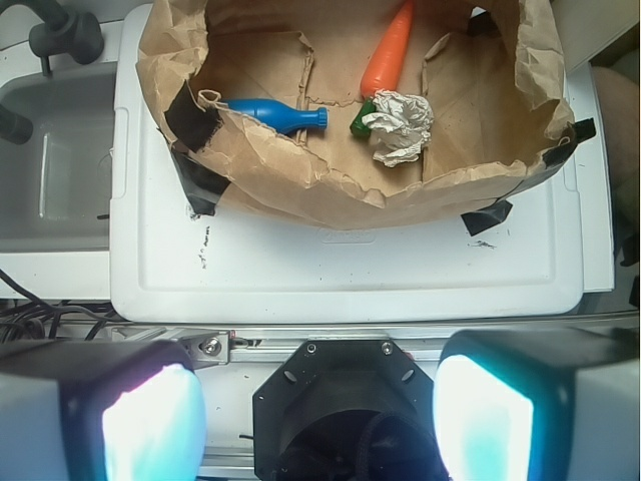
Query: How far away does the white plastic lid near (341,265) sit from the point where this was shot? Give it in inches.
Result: Depth: 11.0 in.
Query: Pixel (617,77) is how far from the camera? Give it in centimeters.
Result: It's 34.9 cm away.
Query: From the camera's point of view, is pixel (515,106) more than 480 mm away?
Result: No
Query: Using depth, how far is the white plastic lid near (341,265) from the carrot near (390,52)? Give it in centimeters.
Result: My estimate is 18.1 cm.
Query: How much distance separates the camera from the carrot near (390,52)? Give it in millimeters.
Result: 265 mm or so.
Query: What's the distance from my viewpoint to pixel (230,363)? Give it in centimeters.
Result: Somewhere near 28.2 cm.
